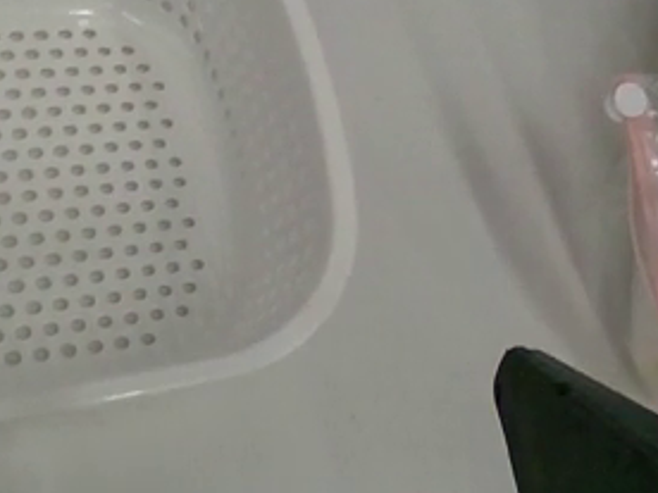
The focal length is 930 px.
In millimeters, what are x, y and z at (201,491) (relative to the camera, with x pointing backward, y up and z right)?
(-394, -105, -55)

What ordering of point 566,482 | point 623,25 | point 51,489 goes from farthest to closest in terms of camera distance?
1. point 623,25
2. point 51,489
3. point 566,482

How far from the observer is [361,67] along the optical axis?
0.512 m

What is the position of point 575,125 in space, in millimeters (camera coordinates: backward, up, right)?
(-552, 70, 141)

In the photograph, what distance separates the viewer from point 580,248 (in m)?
0.517

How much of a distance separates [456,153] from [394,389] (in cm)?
14.1

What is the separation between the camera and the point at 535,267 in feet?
1.646

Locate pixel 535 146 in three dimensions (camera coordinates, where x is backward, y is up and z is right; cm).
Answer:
(-53.4, 5.6, 11.4)

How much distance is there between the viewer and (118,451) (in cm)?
38.8

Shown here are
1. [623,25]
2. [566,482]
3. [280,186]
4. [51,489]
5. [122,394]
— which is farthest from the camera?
[623,25]

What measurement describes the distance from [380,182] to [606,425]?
37.9cm

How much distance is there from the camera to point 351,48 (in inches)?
20.26

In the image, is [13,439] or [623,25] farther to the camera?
[623,25]

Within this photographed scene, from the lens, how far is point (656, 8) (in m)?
0.616

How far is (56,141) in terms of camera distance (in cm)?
42.5

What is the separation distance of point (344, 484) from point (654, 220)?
0.594 feet

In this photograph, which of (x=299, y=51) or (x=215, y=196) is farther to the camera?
(x=215, y=196)

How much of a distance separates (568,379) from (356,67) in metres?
0.398

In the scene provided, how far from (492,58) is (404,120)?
0.255 feet

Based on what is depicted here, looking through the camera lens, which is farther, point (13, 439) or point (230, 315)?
point (230, 315)

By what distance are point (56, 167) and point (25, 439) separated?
0.410ft

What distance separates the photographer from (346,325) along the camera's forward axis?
450 millimetres

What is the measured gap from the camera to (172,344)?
1.353 feet
